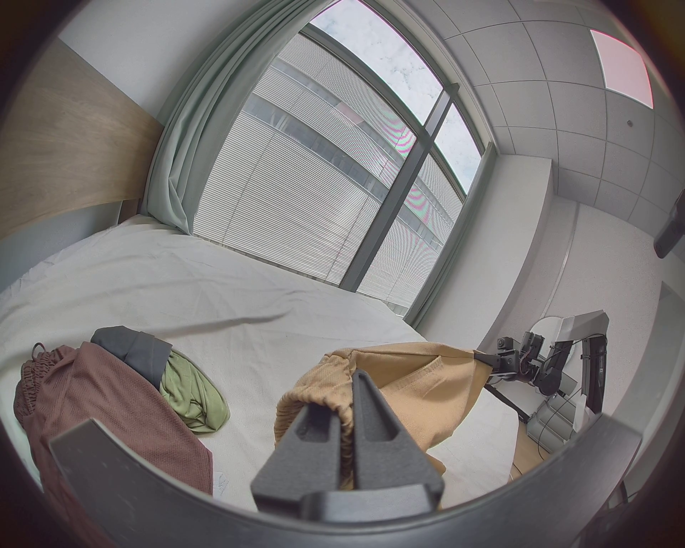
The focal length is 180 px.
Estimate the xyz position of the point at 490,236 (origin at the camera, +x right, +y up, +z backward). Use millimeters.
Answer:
(1724, 444, -1771)

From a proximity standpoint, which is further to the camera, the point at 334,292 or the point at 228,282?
the point at 334,292

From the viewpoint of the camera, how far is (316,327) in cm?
70.2

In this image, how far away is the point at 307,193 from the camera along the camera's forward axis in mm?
1174

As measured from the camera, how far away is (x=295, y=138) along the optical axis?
3.235 feet

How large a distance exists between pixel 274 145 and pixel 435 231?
175.4 centimetres

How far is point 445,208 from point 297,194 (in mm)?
1639

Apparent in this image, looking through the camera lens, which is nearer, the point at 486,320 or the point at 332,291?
the point at 332,291

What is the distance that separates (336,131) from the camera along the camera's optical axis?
3.578ft

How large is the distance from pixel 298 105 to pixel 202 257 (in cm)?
107.1

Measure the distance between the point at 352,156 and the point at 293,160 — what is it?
1.518ft

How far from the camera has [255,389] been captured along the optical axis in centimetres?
31.9

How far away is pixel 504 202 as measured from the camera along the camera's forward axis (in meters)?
1.699

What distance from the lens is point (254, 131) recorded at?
84.3cm

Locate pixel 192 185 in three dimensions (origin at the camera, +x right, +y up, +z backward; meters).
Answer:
(-0.768, 0.460, -0.733)

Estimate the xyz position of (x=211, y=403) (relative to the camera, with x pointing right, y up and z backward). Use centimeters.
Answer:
(-20.7, -20.4, -21.6)

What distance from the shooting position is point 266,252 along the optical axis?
118.2 centimetres

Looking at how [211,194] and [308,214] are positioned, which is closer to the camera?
[211,194]

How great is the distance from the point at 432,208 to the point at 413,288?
0.909 meters

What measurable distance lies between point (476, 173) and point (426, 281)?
62.36 inches

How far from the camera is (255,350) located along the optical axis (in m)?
0.421

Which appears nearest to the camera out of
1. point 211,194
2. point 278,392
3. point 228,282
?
point 278,392

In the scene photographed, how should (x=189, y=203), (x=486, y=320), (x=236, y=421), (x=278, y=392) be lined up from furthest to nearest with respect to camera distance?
(x=486, y=320) > (x=189, y=203) > (x=278, y=392) > (x=236, y=421)
